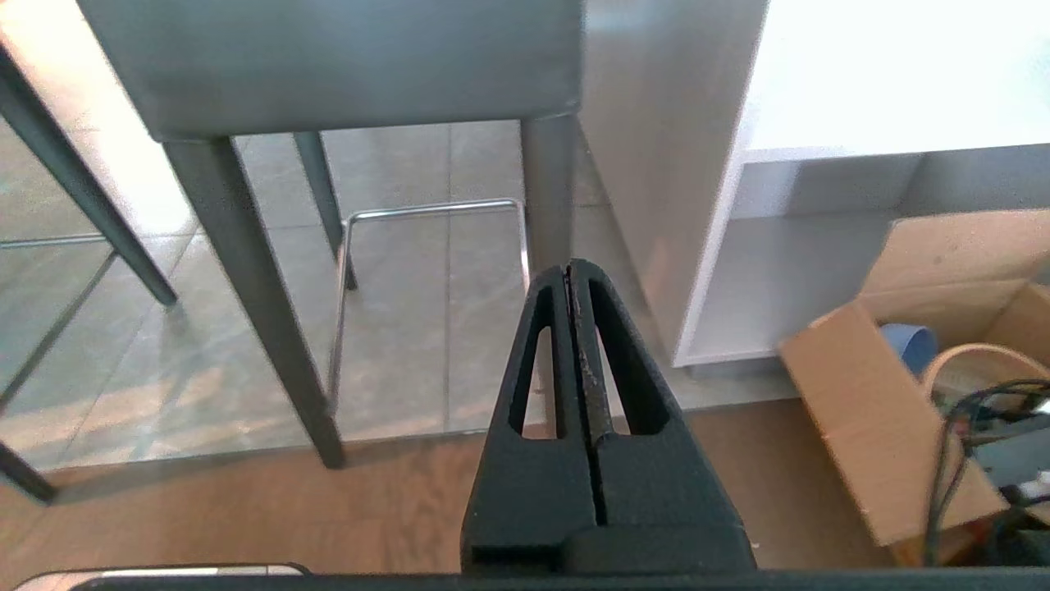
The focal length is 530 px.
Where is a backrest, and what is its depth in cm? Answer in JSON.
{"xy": [235, 66], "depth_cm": 40.9}
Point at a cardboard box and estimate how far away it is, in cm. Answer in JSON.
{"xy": [956, 265], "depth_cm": 69.8}
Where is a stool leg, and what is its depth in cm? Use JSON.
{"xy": [206, 162], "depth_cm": 46.8}
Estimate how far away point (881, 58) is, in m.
0.710
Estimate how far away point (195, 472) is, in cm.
79.1
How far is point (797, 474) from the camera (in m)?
0.772
